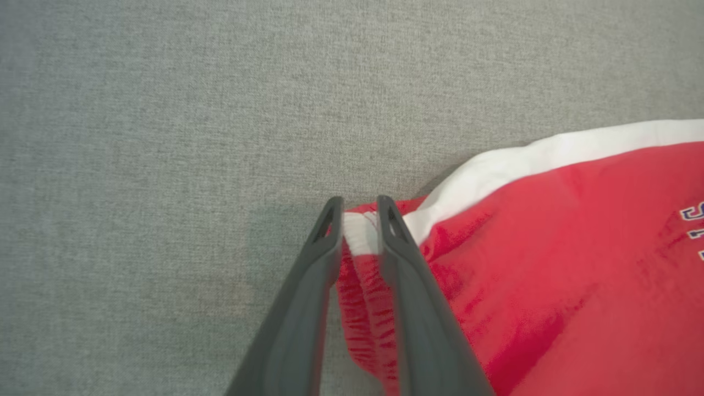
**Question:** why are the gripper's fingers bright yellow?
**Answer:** they're not, they're dark grey

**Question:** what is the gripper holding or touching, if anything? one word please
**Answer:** fabric

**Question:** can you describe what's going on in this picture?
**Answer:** a gripper's two dark fingers are at the edge of a piece of red fabric with white trim, which looks like a jersey or similar garment. it's on a plain grey textured surface, and part of some lettering shows at the right edge.

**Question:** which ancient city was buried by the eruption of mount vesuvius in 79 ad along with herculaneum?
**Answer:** pompeii

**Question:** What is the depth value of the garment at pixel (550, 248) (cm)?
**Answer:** 14.3 cm.

